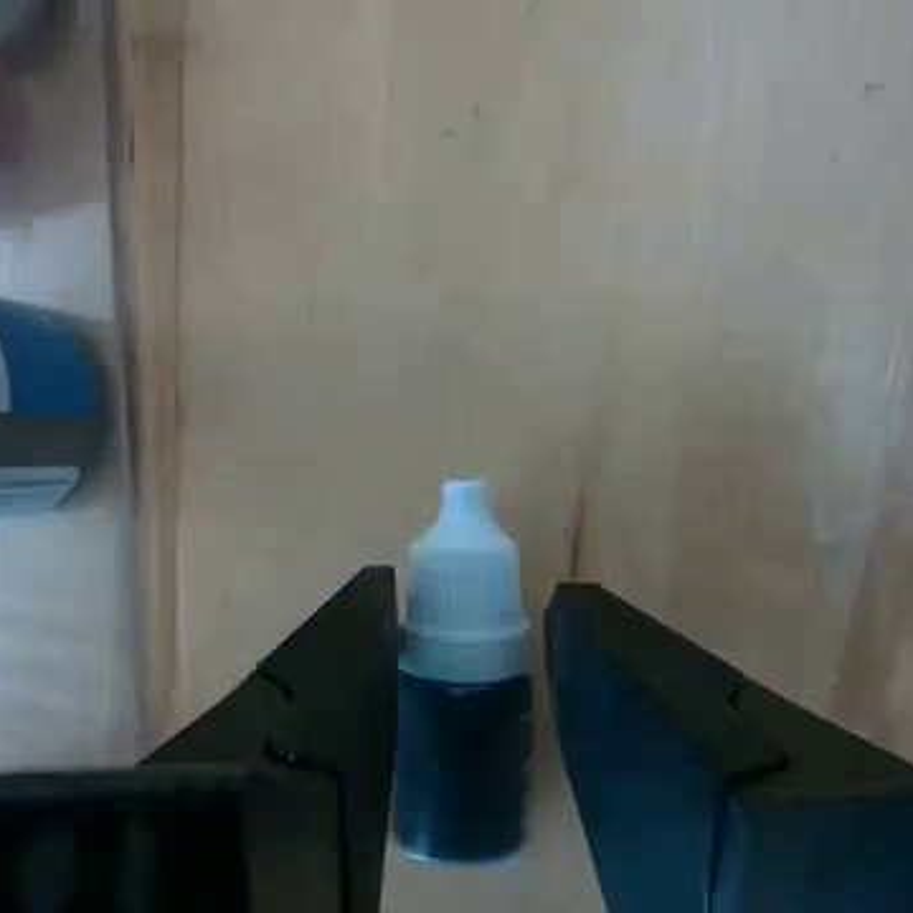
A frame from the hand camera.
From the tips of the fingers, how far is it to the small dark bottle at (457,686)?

1.3 cm

